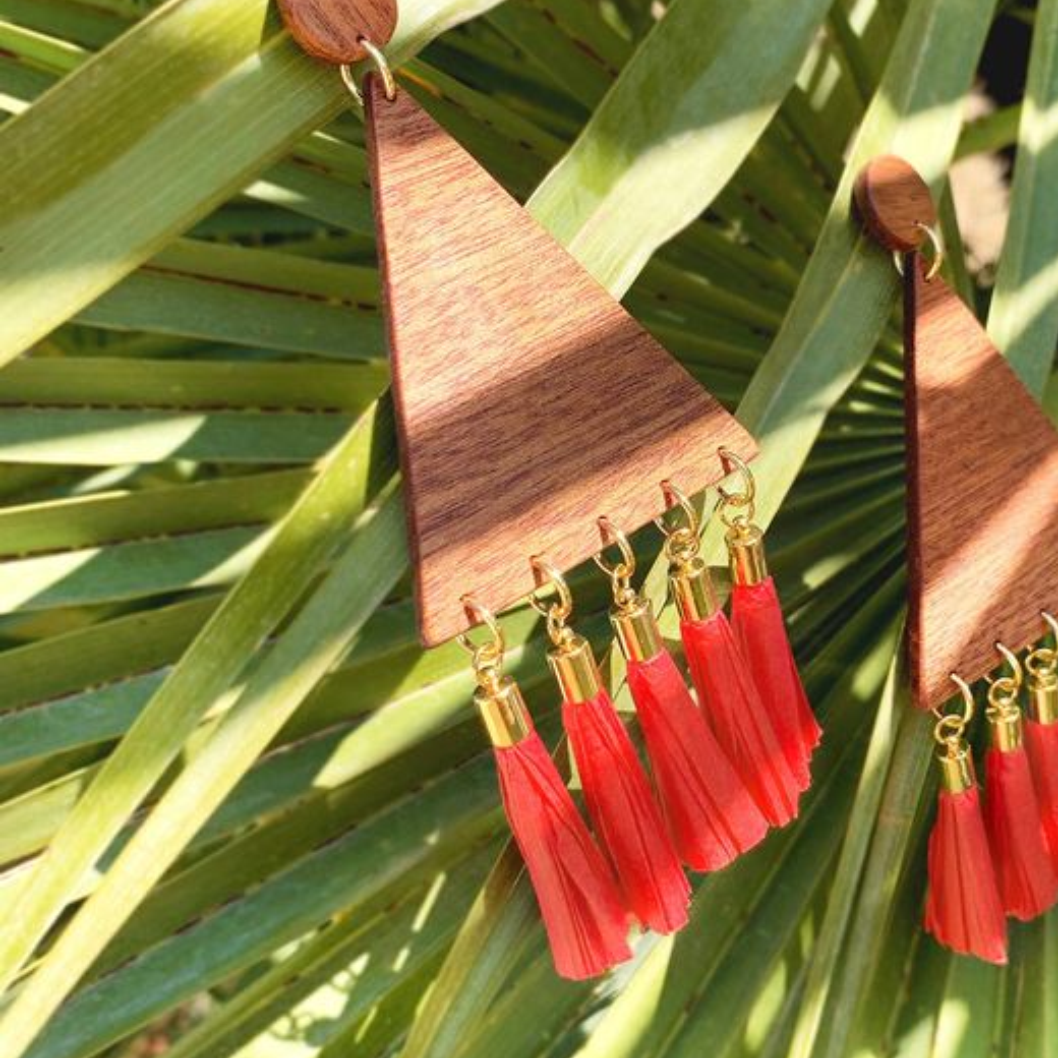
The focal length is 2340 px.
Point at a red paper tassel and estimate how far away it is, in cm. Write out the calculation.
Position in the image: (562, 863)
Edge pixels: (517, 743), (603, 971)
Span in the image = √((603 − 517)² + (971 − 743)²) = 244 px
Actual span ≈ 2.3 cm
Depth = focal length × actual span / span in the image = 2340 × 2.3 / 244 = 22.1 cm
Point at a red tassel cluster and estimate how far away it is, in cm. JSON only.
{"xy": [1040, 786], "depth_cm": 26.0}
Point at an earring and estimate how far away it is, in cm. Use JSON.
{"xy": [1000, 566], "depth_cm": 25.2}
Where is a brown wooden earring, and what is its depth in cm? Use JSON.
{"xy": [511, 458], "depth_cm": 21.8}
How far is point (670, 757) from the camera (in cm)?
23.2
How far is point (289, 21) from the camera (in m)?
0.202
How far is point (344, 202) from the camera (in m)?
0.262
